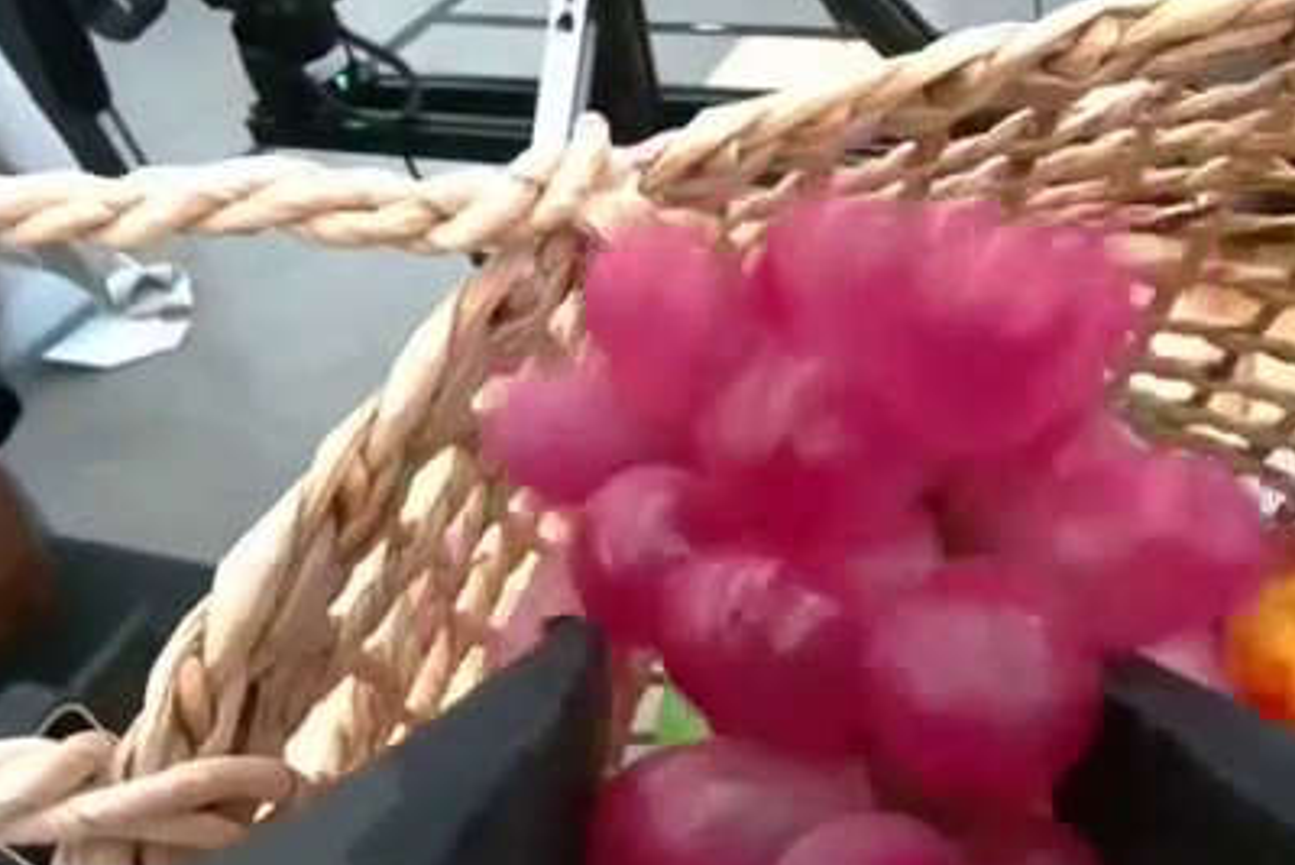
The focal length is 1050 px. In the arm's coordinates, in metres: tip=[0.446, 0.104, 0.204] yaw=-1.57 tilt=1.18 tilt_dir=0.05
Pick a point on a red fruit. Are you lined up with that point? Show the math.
Red fruit: at (710, 801)
Spot straight below the gripper: (835, 657)
Error right in the image ≈ -0.012 m
Error up in the image ≈ -0.019 m
Image right, in the arm's axes = (cos(yaw), sin(yaw)) = (cos(-1.57), sin(-1.57)) = (0.001, -1.000)
Image up, in the arm's axes = (-sin(yaw), cos(yaw)) = (1.000, 0.001)
Move = error right × image right + error up × image up = -0.012 × (0.001, -1.000) + (-0.019) × (1.000, 0.001) = (-0.019, 0.012) m
New position = tip + move = (0.446, 0.104) + (-0.019, 0.012) = (0.427, 0.116) m
Length of the move = √((-0.019)² + 0.012²) = 0.022 m
Lined up (within 0.02 m)? 0.022 ≥ 0.02, so no
